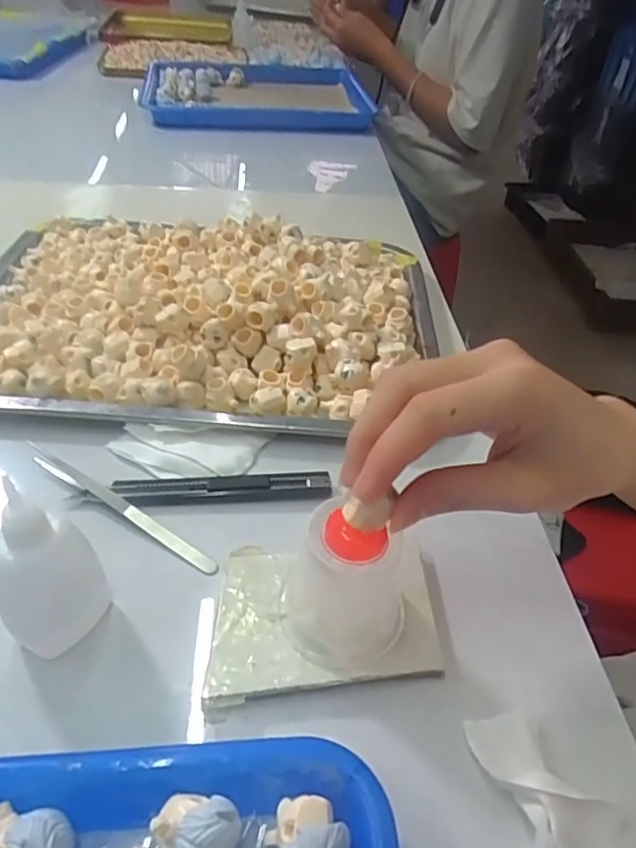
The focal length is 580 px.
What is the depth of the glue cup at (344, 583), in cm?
25.6
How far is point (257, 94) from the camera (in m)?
0.872
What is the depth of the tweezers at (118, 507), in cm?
32.1
